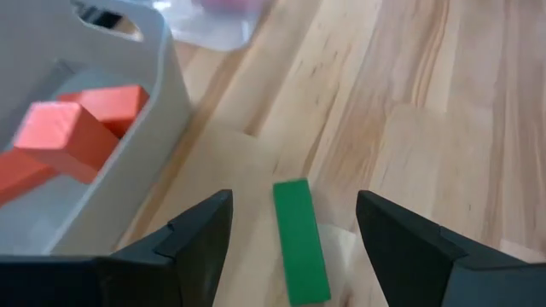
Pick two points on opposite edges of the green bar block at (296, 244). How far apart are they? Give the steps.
Real size ≈ 2.5 cm
Edge pixels: (281, 247), (321, 241)
Size in pixels = √((321 - 281)² + (247 - 241)²) = 40 px
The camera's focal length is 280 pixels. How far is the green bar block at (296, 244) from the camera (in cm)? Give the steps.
Depth = focal length · real size / size in pixels = 280 · 2.5 / 40 = 17.5 cm
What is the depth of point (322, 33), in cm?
26.4
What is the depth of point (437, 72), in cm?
24.0
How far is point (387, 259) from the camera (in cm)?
8.5
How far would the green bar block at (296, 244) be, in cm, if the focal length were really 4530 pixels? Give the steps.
Depth = focal length · real size / size in pixels = 4530 · 2.5 / 40 = 283.1 cm
